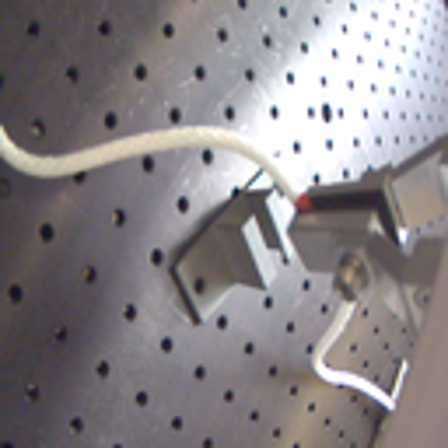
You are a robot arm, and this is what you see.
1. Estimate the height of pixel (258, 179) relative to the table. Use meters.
0.000 m
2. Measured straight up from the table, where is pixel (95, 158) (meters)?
0.018 m
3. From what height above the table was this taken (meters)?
0.167 m
